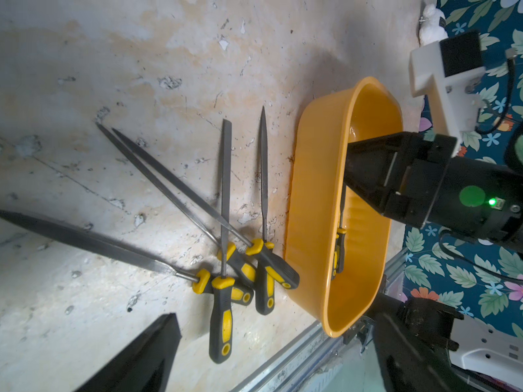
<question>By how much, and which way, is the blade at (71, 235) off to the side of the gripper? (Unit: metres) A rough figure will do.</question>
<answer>Something like 0.11 m left.</answer>
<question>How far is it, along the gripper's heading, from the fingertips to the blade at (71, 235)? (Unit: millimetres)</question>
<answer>Around 34 mm to go.</answer>
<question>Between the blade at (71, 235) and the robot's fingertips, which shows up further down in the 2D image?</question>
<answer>The robot's fingertips are further down in the 2D image.</answer>
